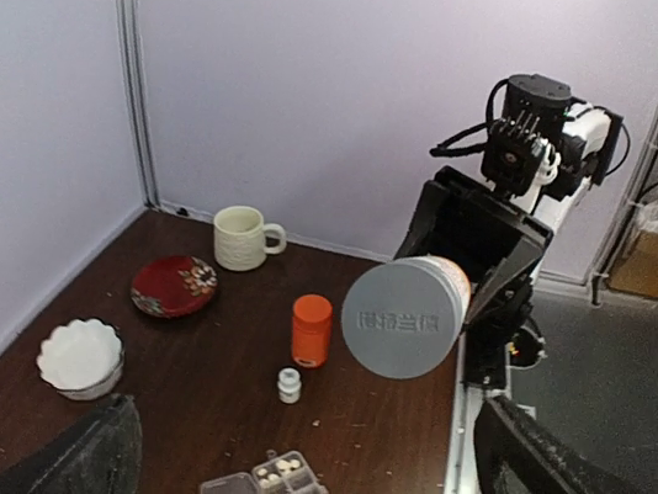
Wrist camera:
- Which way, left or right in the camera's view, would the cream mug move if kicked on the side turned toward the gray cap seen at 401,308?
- Left
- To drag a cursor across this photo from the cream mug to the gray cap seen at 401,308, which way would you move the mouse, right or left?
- Right
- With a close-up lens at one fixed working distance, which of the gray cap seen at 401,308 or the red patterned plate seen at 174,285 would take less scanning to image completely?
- The gray cap
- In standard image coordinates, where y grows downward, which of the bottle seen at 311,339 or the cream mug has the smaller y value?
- The cream mug
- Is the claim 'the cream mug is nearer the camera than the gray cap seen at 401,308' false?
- Yes
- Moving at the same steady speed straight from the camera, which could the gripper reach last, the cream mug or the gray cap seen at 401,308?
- The cream mug
